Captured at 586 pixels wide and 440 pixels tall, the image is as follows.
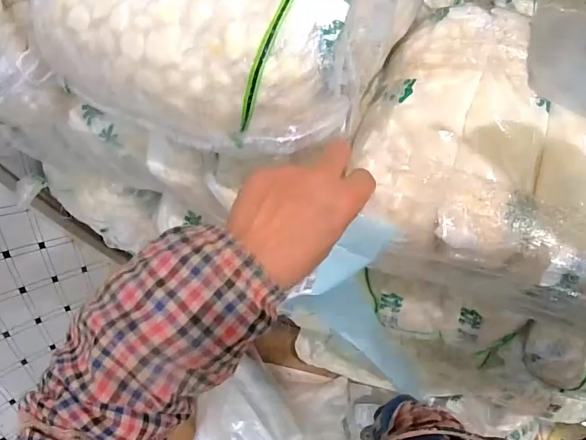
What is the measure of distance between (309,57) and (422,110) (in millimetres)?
139

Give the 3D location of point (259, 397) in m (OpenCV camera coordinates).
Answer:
(-0.108, 0.470, 1.138)

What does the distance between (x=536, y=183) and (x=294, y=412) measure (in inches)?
38.20

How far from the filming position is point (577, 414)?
0.71m

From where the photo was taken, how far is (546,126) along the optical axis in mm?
325

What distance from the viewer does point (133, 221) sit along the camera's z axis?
2.175 ft

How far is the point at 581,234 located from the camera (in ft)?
0.96

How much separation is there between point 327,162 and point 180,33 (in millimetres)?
130

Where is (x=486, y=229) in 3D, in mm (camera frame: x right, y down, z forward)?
(145, 6, 312)

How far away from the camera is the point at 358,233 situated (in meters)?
0.34

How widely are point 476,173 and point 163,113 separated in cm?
23.8

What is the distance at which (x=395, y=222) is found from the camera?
34.1cm

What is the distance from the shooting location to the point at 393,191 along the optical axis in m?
0.34

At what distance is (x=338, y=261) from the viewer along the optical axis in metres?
0.35

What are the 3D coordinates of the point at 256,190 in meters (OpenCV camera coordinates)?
(-0.023, -0.018, 0.274)

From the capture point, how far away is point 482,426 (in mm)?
974
